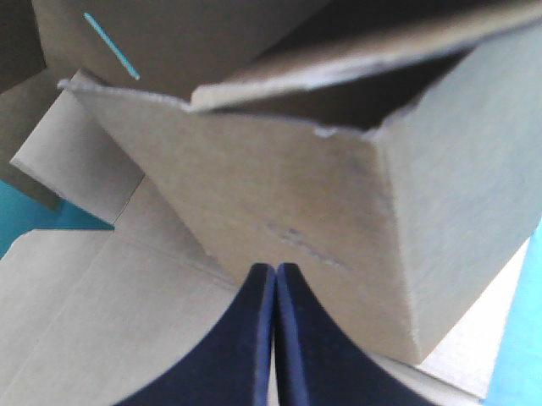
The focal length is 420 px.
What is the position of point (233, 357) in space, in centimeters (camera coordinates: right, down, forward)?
(-0.6, 3.0, 7.3)

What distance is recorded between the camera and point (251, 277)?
0.107 meters

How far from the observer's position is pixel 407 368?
0.228 metres

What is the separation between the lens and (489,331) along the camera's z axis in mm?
223

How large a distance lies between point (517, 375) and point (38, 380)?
307mm

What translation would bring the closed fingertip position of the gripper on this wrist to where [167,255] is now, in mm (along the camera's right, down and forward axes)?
(-79, 22, 193)

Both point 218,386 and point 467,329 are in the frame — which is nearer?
point 218,386

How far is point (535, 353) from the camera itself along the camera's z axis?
0.705 feet

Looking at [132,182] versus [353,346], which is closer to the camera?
[353,346]

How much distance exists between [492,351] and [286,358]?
0.187 metres

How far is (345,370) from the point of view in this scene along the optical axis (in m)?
0.069

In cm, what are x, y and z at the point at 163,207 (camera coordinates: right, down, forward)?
(-8.6, 1.9, 33.5)

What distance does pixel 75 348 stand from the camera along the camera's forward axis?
30.4cm

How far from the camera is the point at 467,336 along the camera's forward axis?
224mm

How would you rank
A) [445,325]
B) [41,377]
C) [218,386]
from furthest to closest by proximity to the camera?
[41,377], [445,325], [218,386]

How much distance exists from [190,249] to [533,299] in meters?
0.217

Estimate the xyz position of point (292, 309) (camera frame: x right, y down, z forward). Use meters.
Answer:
(0.005, 0.028, 0.091)

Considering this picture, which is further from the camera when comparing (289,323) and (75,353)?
(75,353)

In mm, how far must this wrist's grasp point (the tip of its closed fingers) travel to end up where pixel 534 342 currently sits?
172

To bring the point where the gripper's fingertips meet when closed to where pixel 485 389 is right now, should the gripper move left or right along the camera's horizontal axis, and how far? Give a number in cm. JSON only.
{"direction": "right", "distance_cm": 10.7}

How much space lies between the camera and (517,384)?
0.694 feet

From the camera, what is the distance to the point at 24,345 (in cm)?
31.9

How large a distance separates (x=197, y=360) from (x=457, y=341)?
0.647 ft

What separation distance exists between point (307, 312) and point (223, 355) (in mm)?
23

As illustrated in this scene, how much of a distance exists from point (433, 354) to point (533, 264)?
74mm

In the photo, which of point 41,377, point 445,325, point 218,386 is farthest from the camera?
point 41,377

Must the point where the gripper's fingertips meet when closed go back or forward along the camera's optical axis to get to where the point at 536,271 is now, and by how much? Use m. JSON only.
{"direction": "forward", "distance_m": 0.107}
